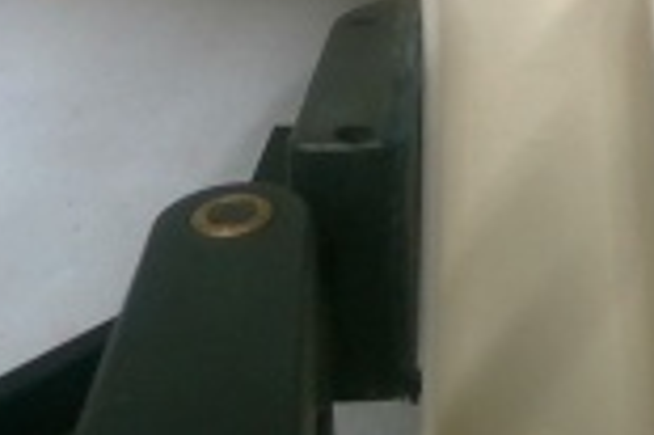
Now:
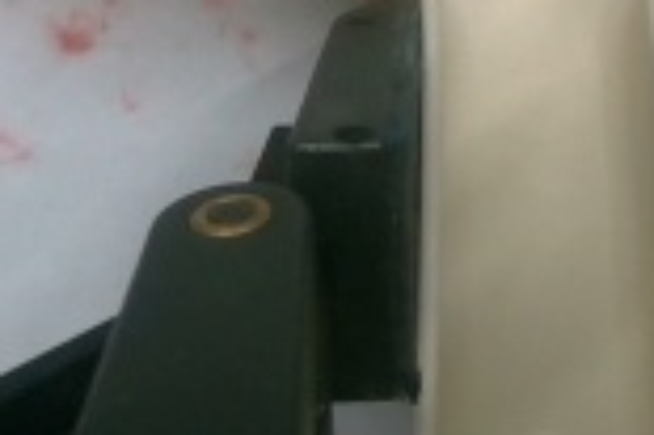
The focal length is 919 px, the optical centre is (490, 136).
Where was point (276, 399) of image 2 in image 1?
on the gripper
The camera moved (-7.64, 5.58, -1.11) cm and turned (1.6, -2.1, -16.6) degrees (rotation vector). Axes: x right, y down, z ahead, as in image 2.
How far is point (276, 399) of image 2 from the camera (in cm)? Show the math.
In image 1: it moves with the camera, so can't triangulate
Depth by eye ≈ 4.9 cm
